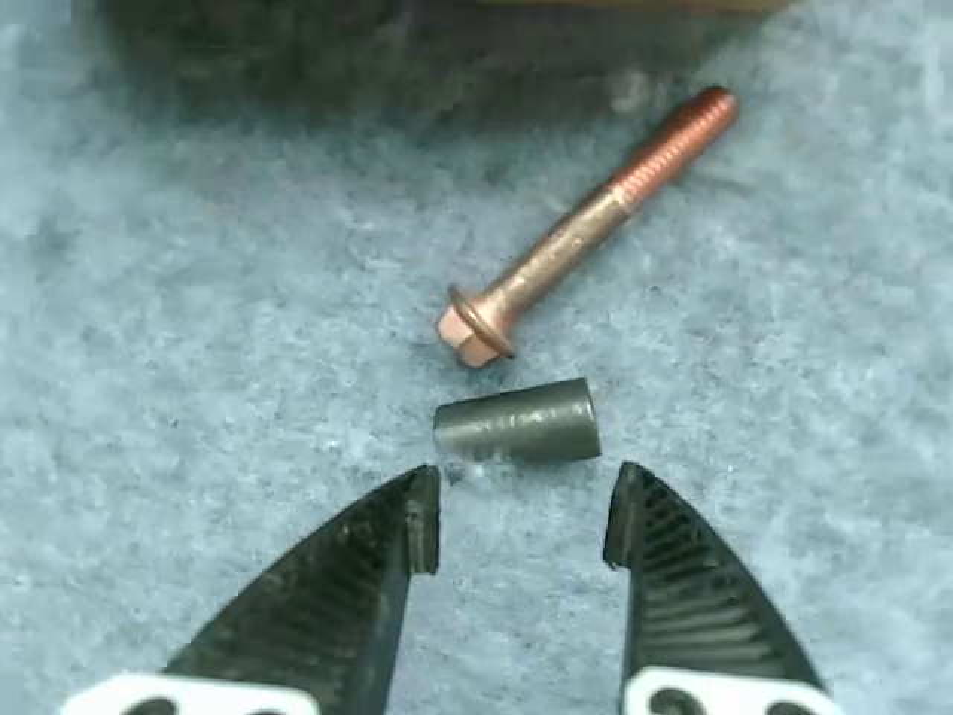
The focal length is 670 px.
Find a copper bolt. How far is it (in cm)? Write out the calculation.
Pixel: (474, 326)
Opposite edges: (455, 349), (688, 102)
Size in pixels = √((688 - 455)² + (349 - 102)²) = 340 px
True size ≈ 6.8 cm
Distance = focal length · true size / size in pixels = 670 · 6.8 / 340 = 13.4 cm
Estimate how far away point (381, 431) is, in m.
0.159
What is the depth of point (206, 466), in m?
0.165
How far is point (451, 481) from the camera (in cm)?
16.0
